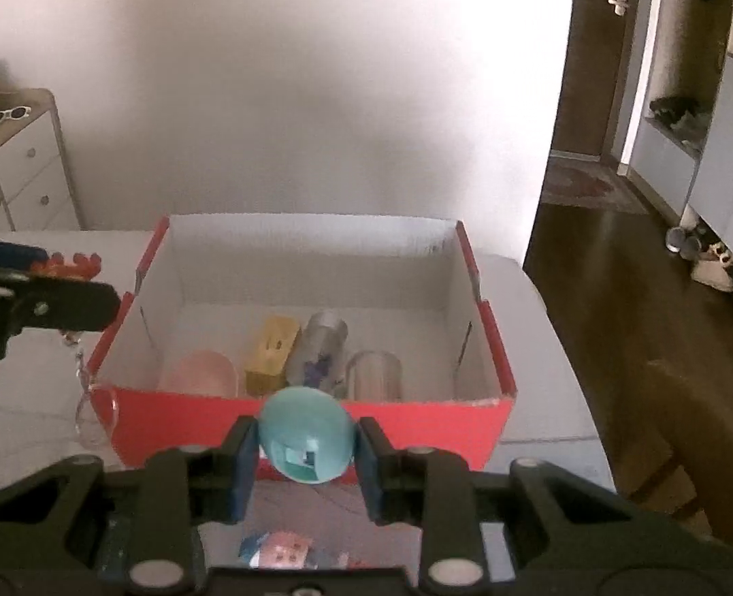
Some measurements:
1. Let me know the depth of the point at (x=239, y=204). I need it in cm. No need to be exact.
About 133 centimetres.
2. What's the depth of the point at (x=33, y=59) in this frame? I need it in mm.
The camera is 1004 millimetres from the point at (x=33, y=59).
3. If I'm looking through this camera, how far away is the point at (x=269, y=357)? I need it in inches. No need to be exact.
I'd say 17 inches.
